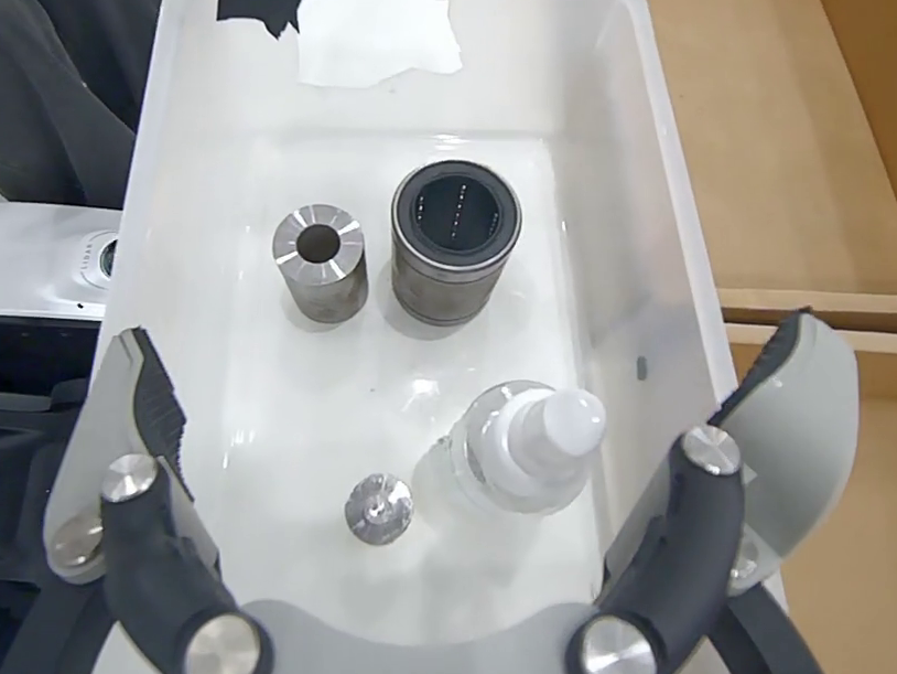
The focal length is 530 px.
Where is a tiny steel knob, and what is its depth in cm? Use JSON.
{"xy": [375, 505], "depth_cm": 18.9}
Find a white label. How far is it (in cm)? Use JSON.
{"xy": [375, 38], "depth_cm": 24.3}
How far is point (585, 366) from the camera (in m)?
0.261
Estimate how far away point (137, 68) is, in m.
0.647
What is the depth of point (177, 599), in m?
0.069
